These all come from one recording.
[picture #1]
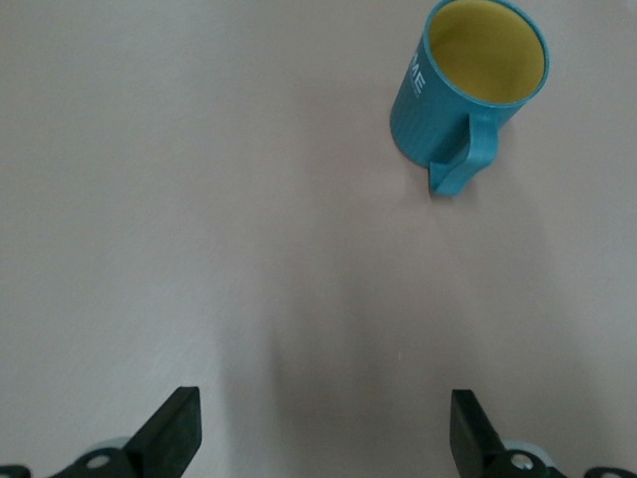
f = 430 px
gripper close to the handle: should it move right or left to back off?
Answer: Left.
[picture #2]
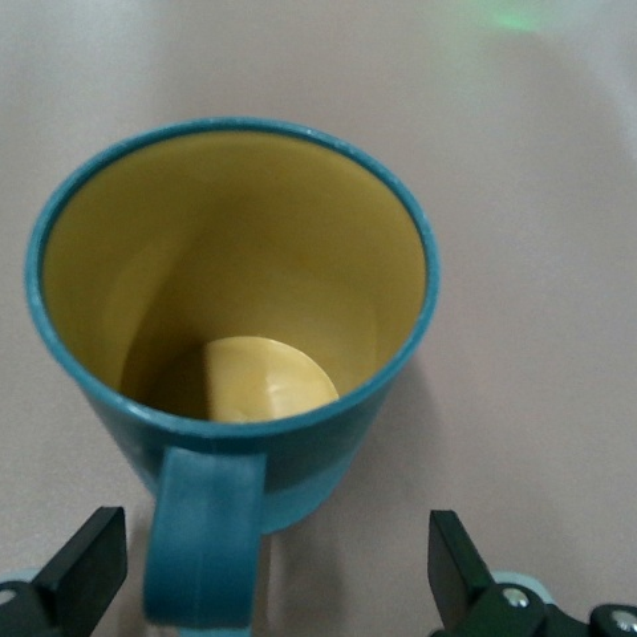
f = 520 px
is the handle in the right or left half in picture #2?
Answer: Left.
